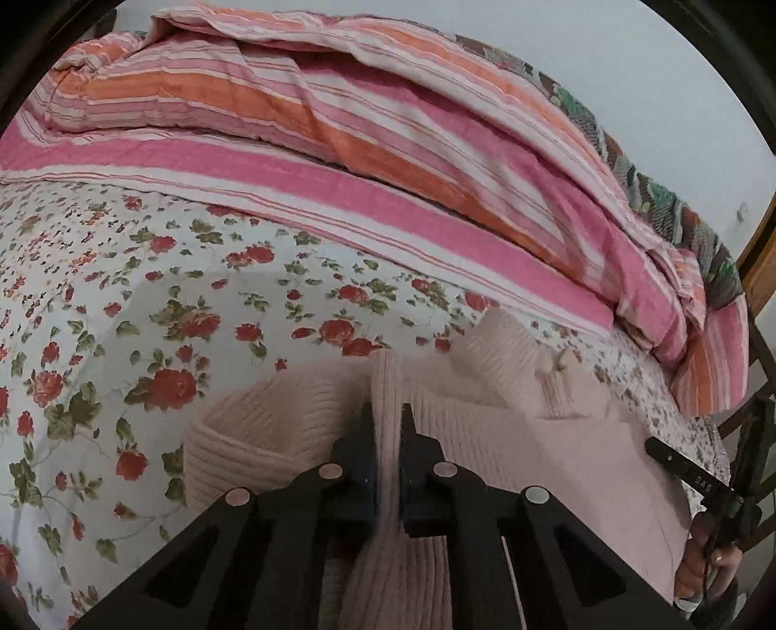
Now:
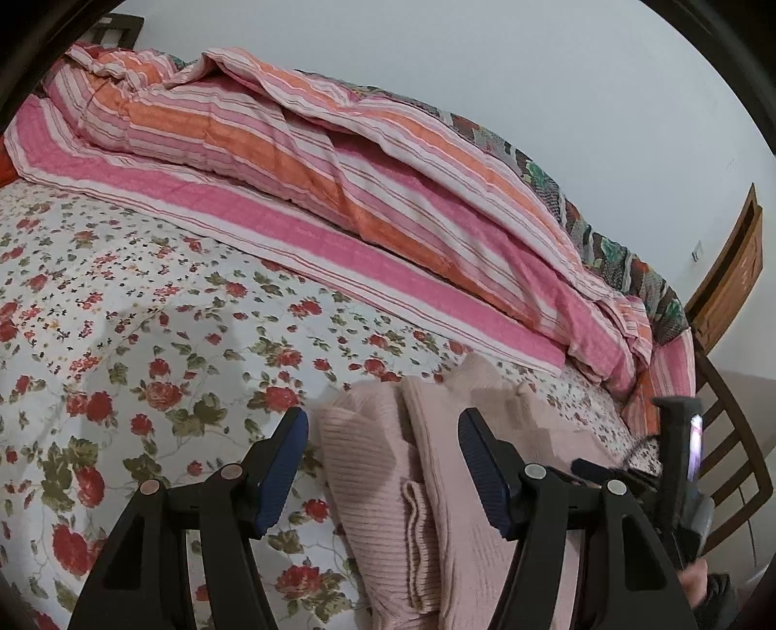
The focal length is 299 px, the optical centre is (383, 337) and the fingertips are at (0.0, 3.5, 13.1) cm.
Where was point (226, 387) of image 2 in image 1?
[107, 373]
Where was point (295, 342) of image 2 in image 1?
[217, 302]
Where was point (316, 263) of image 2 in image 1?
[280, 201]
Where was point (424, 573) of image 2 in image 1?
out of view
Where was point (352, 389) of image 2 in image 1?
[286, 370]
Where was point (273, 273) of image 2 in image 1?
[218, 218]
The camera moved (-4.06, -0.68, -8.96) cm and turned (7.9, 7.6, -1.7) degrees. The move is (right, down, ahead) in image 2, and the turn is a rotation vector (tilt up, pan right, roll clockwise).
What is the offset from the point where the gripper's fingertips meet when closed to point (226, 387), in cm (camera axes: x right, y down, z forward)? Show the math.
Match in image 1: (107, 373)
Lens distortion: too large to triangulate
Depth by eye ~ 16.0 cm
Right of the camera ~ -9.5 cm
Down from the camera ~ 3.0 cm
From the fingertips = (right, down, depth) - fingertips = (-9.5, 3.0, 16.0) - (0.0, 3.5, 13.1) = (-9.5, -0.5, 2.9) cm
If I closed now, would that point be between the fingertips? no
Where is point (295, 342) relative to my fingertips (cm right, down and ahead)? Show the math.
Match in image 1: (217, 302)
Lens distortion: too large to triangulate
Depth by eye ~ 22.1 cm
Right of the camera ~ -6.7 cm
Down from the camera ~ 0.4 cm
From the fingertips = (right, down, depth) - fingertips = (-6.7, 0.4, 22.1) - (0.0, 3.5, 13.1) = (-6.7, -3.1, 9.0) cm
If I closed now, would that point be between the fingertips? no
